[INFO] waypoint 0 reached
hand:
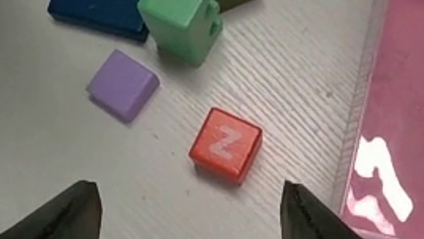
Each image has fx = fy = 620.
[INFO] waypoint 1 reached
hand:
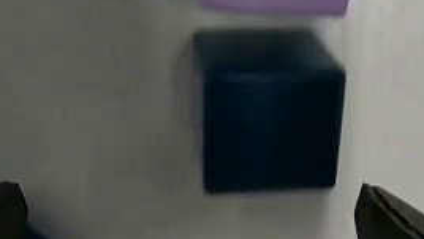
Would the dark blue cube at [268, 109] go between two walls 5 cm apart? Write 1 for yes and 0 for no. 1
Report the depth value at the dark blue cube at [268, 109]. 12.8 cm, roughly.
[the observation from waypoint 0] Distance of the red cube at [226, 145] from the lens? 32.2 cm from the camera.
